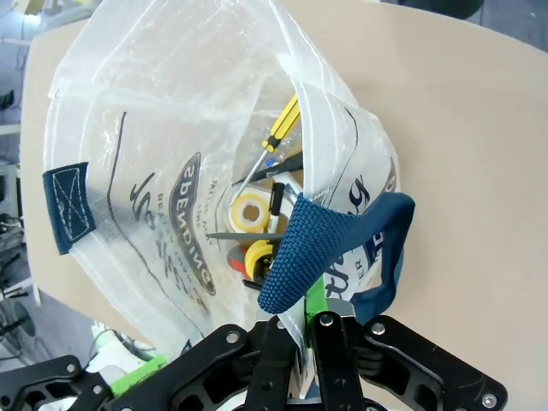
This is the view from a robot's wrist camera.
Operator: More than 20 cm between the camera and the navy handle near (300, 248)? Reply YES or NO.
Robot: NO
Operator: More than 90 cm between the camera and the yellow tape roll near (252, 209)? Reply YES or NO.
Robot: NO
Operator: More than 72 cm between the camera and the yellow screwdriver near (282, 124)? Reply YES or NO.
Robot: NO
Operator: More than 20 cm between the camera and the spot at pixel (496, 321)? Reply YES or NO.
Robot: YES
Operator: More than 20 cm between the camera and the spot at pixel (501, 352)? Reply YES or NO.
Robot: YES
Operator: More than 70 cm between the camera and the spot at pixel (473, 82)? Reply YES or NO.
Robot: NO
